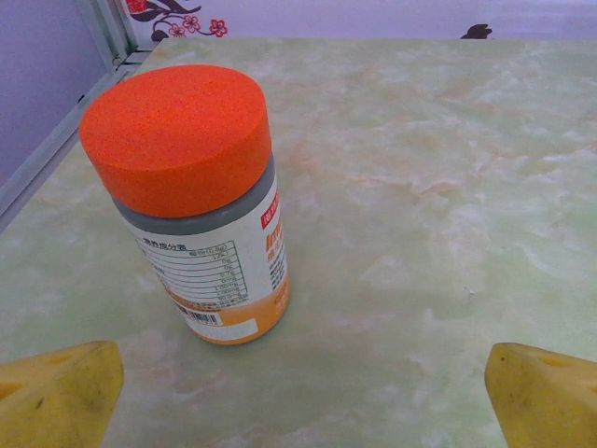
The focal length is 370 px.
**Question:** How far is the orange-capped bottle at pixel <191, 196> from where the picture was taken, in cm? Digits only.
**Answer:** 9.5

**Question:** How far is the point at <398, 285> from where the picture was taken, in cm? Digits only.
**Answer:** 18.5

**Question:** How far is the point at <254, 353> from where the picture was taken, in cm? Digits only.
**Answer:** 16.6

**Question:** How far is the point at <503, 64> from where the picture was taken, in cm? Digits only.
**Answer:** 32.9

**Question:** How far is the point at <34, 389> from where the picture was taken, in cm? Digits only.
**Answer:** 6.7

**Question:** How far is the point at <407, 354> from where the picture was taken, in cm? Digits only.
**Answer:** 16.3

